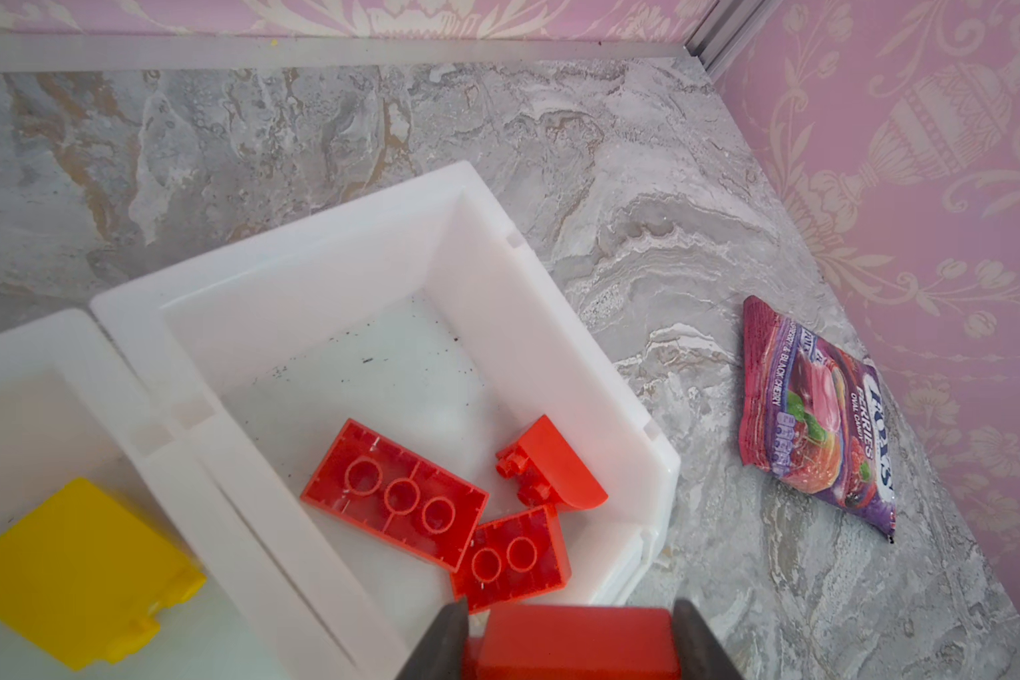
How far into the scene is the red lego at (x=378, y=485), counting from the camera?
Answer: About 17.4 cm.
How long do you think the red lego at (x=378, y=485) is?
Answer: About 6.4 cm.
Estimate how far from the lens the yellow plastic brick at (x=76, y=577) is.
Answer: About 12.4 cm.
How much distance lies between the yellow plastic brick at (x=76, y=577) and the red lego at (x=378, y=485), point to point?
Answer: About 8.0 cm.
